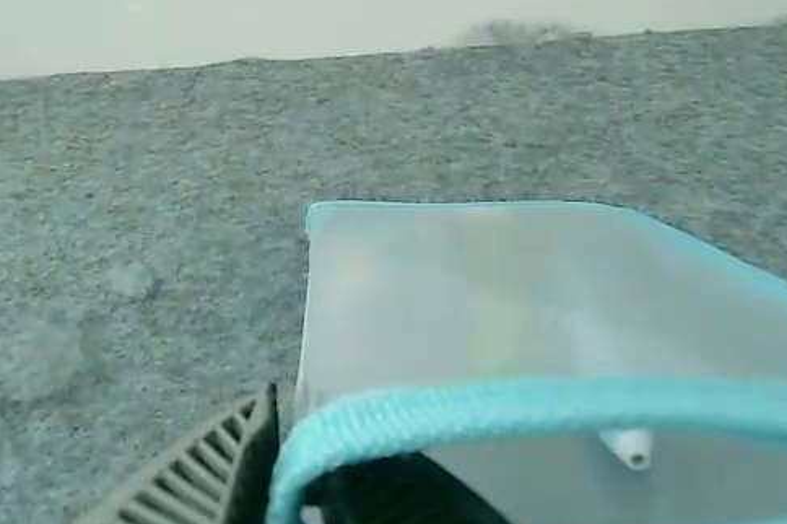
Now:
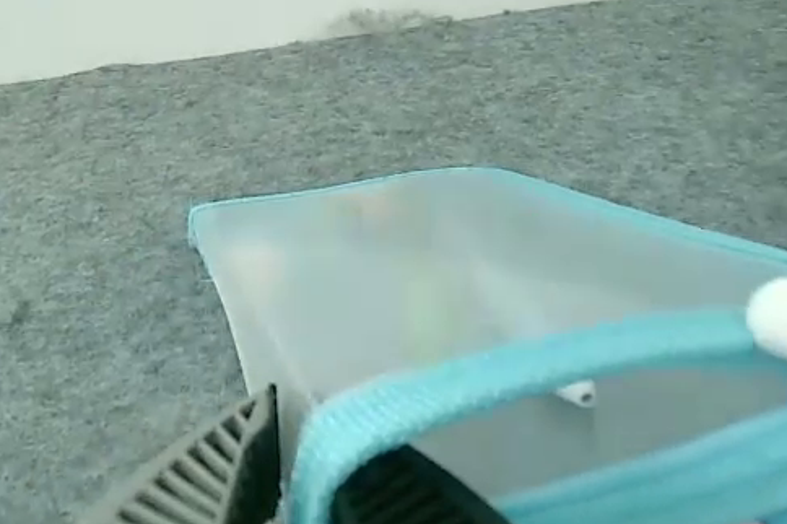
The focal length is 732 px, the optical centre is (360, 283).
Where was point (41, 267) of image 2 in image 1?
[174, 247]
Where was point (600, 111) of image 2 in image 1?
[747, 141]
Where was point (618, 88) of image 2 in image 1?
[767, 118]
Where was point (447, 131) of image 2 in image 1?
[582, 148]
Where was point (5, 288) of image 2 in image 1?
[141, 264]
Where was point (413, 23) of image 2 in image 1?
[550, 37]
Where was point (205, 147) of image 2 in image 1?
[335, 145]
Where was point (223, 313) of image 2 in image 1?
moved
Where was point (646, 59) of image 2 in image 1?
out of view
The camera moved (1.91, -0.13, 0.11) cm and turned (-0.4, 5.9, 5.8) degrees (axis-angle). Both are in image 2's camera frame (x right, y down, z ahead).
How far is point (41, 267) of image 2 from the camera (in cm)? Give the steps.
In image 1: (174, 247)
Lens distortion: small
Without the rotation = (174, 247) rotated by (0.4, -5.9, -5.8) degrees = (88, 264)
Parallax in x = 88 - 41 = 47 px
Pixels from centre = 88 - 360 = -272 px
Depth = (focal length * move right - pixels from centre * move ahead) / parallax = (732 * 1.91 - (-272) * 0.11) / 47 = (1398.12 - (-29.92)) / 47 = 1428.04 / 47 = 30.4 cm
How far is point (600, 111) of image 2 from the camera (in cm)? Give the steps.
In image 1: (747, 141)
Lens distortion: small
Without the rotation = (747, 141) rotated by (0.4, -5.9, -5.8) degrees = (640, 109)
Parallax in x = 640 - 600 = 40 px
Pixels from centre = 640 - 360 = 280 px
Depth = (focal length * move right - pixels from centre * move ahead) / parallax = (732 * 1.91 - 280 * 0.11) / 40 = (1398.12 - 30.8) / 40 = 1367.32 / 40 = 34.2 cm
